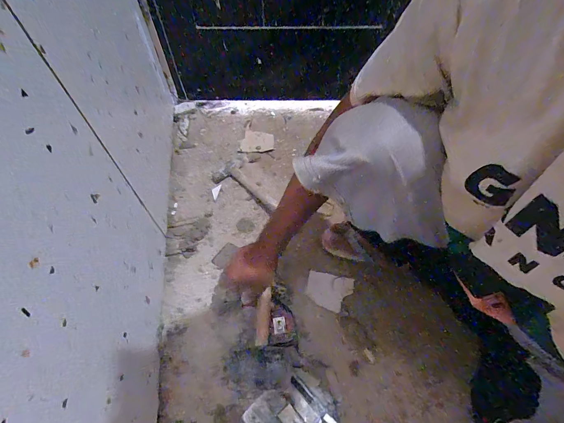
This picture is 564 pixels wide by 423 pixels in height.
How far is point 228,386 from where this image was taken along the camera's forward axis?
540mm

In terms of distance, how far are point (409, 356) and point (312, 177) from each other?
0.448 meters

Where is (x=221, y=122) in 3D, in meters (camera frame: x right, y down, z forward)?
(-0.199, -0.293, 0.979)

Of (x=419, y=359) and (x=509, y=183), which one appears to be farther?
(x=419, y=359)

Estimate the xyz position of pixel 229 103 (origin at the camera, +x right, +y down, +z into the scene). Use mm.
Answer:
(-177, -362, 1003)

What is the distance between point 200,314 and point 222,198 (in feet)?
0.991

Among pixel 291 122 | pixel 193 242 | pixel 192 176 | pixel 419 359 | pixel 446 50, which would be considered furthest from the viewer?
pixel 291 122

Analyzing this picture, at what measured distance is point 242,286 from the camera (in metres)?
0.650

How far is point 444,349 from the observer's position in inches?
21.46

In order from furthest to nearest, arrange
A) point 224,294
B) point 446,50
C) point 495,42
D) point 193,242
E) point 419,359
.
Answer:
1. point 193,242
2. point 224,294
3. point 419,359
4. point 446,50
5. point 495,42

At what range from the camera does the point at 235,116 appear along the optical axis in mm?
993

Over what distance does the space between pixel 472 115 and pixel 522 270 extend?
121 mm

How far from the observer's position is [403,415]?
50.8cm

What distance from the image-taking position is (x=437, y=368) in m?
0.534

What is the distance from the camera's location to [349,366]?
1.825 feet

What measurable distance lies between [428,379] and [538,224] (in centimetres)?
45.1

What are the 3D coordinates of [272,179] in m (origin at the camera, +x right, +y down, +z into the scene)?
(-0.027, -0.091, 0.838)

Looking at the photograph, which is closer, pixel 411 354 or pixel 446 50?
pixel 446 50

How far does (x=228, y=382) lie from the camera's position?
21.43 inches

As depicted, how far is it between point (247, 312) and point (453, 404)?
1.296ft

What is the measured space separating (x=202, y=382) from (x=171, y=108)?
2.644 ft

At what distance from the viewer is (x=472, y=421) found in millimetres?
487

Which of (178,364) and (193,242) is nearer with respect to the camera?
(178,364)
